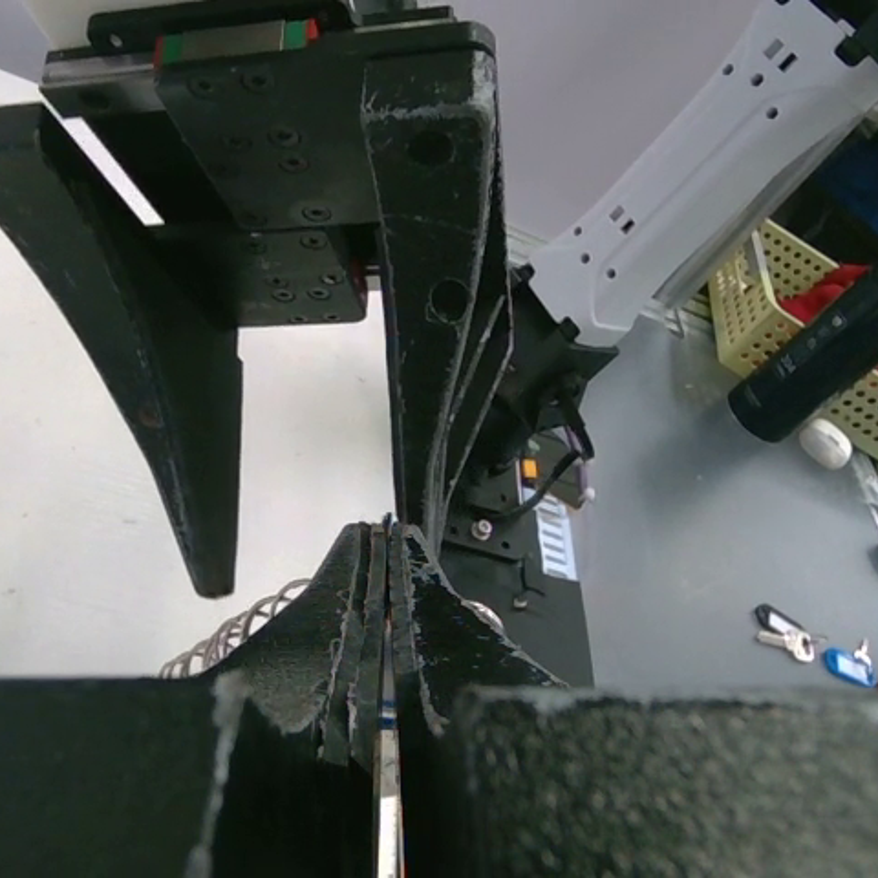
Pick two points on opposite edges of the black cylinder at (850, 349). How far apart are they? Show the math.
Real size ~ 6.4 cm
Edges: (822, 312), (867, 370)
Apparent size = sqrt((867 - 822)**2 + (370 - 312)**2) = 73 px
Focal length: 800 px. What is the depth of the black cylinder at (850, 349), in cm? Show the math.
Depth = focal length * real size / apparent size = 800 * 6.4 / 73 = 70.1 cm
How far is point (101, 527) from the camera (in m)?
0.436
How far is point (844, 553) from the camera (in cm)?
72.6
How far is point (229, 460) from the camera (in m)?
0.213
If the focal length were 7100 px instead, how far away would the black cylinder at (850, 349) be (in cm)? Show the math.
Depth = focal length * real size / apparent size = 7100 * 6.4 / 73 = 622.5 cm
